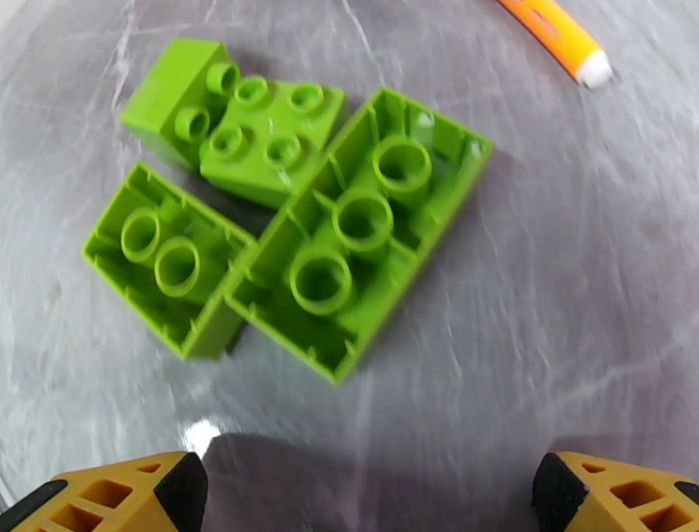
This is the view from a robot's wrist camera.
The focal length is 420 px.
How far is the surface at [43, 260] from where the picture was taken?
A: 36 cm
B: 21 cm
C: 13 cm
C

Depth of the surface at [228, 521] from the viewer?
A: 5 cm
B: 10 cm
B

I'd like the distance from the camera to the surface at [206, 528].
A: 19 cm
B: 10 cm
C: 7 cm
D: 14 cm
B

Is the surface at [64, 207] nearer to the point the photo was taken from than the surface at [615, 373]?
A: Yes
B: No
B

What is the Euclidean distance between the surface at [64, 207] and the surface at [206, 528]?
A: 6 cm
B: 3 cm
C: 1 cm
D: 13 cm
D

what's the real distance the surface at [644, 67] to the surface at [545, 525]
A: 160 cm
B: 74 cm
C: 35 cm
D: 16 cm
D

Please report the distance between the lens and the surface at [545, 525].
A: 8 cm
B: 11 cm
A

